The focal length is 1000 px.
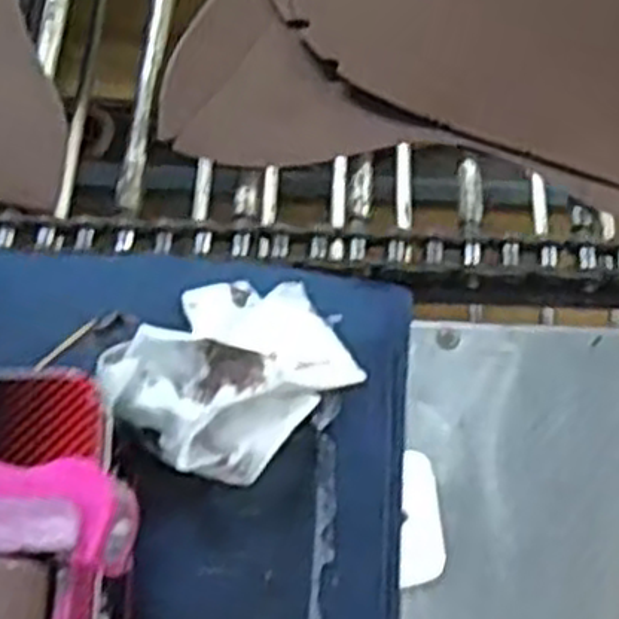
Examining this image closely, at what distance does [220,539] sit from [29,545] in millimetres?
134

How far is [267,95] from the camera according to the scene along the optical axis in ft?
1.68

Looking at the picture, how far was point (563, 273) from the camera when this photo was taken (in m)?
0.49

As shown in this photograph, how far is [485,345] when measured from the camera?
0.46 meters

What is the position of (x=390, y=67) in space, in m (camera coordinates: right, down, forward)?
(0.044, -0.129, 0.519)

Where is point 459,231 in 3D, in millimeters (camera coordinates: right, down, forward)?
(75, -39, 493)

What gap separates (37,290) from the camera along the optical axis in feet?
1.58

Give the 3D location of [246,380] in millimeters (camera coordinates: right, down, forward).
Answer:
(-24, 26, 398)

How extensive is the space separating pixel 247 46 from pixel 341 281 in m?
0.15

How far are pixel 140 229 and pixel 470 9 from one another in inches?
8.63

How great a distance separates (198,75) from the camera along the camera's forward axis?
1.700 feet

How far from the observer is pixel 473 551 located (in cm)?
42.2

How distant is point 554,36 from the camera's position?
533 millimetres

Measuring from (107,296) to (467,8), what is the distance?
0.824ft

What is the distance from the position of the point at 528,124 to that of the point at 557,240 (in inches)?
2.59

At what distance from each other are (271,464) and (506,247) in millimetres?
161

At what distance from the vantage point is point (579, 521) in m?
0.43

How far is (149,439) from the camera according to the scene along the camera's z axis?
414 mm
